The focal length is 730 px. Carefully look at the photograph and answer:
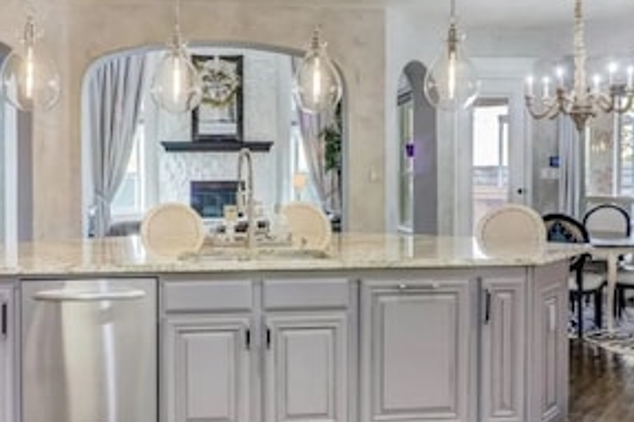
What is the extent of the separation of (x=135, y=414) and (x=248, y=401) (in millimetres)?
517

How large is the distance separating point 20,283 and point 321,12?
4175mm

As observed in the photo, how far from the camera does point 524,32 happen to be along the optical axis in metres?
8.07

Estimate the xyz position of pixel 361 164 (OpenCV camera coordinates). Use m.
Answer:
(0.39, -0.42, 6.57)

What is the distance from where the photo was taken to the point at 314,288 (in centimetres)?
336

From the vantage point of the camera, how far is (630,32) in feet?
24.9

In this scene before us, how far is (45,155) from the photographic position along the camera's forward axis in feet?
19.7

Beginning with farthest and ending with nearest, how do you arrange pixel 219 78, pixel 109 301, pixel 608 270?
pixel 219 78, pixel 608 270, pixel 109 301

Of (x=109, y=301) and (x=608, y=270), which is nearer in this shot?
(x=109, y=301)

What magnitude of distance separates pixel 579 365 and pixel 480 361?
1.91 m

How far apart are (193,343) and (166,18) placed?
3.83m

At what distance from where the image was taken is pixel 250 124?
32.1 feet

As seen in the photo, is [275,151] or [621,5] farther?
[275,151]

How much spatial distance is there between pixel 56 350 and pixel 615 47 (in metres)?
6.60

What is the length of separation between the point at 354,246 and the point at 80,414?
162cm

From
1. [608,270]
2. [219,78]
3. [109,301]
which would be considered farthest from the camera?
[219,78]

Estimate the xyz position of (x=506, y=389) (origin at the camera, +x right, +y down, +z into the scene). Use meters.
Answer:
(0.90, 0.85, 3.50)

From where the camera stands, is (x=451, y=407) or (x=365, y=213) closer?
(x=451, y=407)

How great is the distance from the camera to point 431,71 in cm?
428

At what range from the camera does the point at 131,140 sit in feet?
30.0

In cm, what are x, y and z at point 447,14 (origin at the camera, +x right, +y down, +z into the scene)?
(126, -191, 707)

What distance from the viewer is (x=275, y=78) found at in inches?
388

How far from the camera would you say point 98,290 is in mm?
3257
